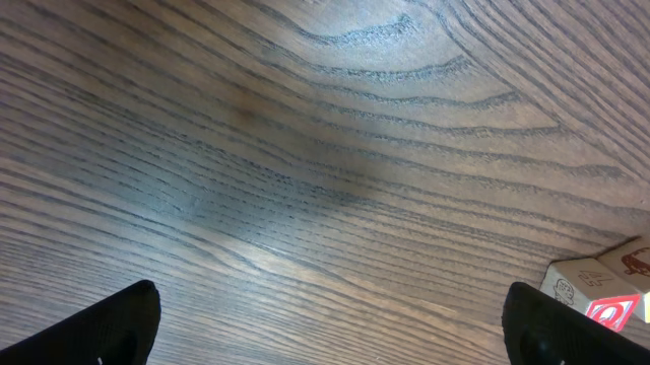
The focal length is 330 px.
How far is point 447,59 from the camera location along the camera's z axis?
13.5cm

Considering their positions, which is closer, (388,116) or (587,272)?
(388,116)

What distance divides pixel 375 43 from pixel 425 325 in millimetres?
172

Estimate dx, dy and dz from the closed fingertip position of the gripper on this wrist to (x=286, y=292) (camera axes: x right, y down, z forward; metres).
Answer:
(-0.021, 0.026, 0.085)

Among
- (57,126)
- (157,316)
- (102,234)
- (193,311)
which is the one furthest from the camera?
(193,311)

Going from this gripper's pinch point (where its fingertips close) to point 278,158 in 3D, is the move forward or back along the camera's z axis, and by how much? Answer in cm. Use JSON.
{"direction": "forward", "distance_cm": 5.0}

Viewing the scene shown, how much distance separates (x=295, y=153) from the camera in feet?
0.476

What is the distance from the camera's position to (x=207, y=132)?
0.445 feet

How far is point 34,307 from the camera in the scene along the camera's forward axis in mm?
161

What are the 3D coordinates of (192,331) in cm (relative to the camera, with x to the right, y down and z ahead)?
(-7.5, 8.3, 18.3)

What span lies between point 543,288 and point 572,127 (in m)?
0.105

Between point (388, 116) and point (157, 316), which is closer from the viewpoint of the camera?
point (157, 316)

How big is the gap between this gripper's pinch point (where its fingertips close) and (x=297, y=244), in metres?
0.073

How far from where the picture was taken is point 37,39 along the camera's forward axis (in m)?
0.113

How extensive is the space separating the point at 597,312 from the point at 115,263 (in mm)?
251

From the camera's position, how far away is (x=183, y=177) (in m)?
0.143

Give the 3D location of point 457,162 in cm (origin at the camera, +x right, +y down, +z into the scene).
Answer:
(6.3, -1.0, 15.9)

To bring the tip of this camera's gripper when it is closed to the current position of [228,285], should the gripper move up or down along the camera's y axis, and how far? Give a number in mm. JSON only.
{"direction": "down", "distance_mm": 20}

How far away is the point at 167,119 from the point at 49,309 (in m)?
0.121

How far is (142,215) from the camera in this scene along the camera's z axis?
5.83 inches

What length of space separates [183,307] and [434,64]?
0.564 feet

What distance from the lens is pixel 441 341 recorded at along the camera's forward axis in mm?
219

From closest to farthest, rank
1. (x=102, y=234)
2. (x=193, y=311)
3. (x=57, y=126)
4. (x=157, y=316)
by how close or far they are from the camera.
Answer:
(x=157, y=316) < (x=57, y=126) < (x=102, y=234) < (x=193, y=311)

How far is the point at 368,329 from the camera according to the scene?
20.3 cm

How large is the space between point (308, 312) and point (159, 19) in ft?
0.523

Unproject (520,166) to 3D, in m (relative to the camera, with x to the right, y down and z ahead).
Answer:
(0.097, -0.008, 0.165)

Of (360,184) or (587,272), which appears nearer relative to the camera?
(360,184)
